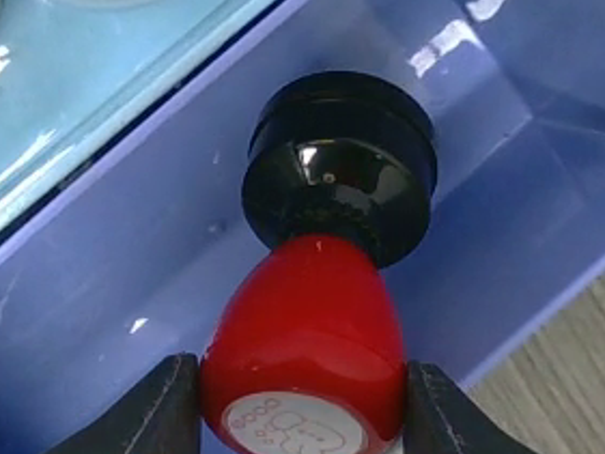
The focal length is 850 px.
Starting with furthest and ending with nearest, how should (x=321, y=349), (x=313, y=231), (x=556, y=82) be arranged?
(x=556, y=82) > (x=313, y=231) > (x=321, y=349)

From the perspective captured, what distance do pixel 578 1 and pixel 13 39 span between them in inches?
4.69

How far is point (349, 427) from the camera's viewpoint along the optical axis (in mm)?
133

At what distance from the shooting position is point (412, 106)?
6.79 inches

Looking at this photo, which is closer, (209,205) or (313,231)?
(313,231)

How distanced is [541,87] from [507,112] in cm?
1.7

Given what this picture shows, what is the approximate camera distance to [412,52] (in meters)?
0.208

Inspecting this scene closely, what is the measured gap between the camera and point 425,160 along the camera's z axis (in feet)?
0.549

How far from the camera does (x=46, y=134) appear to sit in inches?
7.64

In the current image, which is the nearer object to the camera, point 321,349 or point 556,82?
point 321,349

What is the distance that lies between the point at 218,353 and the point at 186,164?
7.9cm

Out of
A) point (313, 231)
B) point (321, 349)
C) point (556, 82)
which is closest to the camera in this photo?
point (321, 349)

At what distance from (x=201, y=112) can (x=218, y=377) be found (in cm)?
8.7

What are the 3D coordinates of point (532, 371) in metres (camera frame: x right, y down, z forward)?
(0.065, 0.041, 0.235)

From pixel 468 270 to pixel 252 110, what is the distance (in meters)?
0.064

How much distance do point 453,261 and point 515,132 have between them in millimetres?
47

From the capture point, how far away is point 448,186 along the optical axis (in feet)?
0.711

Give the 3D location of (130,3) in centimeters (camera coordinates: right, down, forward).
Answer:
(-3.0, -3.9, 14.9)

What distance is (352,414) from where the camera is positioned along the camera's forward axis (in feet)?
0.429

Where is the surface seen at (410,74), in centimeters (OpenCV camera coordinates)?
(2.6, -3.7, 20.9)

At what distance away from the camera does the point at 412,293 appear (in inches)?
7.49

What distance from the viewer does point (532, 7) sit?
0.174m
